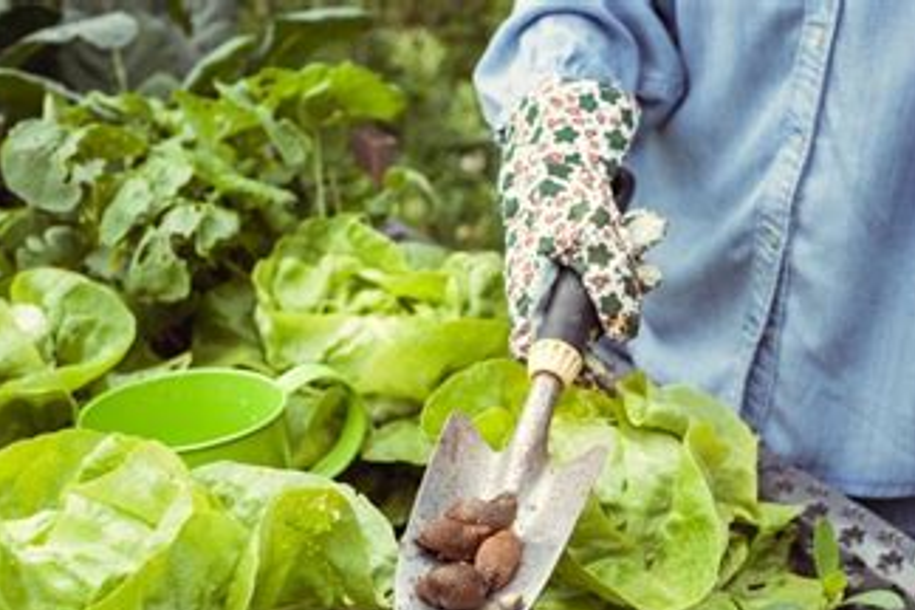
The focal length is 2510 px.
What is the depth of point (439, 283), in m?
1.692
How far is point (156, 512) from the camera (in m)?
1.270
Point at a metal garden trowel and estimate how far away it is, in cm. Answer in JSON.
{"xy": [498, 478], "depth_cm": 139.2}
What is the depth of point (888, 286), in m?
1.688
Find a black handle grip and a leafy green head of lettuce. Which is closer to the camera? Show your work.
Black handle grip: pixel (571, 289), depth ≈ 147.5 cm
Leafy green head of lettuce: pixel (377, 309), depth ≈ 167.3 cm
Depths: 147.5 < 167.3
Closer: black handle grip
